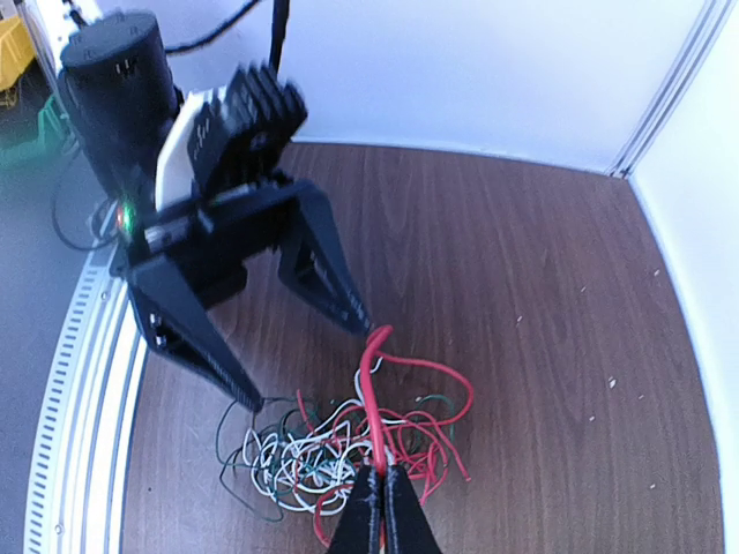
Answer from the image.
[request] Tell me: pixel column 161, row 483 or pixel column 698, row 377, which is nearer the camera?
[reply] Pixel column 161, row 483.
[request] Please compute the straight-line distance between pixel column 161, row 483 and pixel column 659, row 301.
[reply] 25.7 inches.
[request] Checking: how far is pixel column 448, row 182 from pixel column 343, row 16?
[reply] 10.7 inches.
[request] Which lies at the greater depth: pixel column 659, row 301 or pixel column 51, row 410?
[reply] Pixel column 659, row 301.
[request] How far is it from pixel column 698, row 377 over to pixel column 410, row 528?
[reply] 22.0 inches.
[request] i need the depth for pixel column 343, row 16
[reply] 17.1 inches.
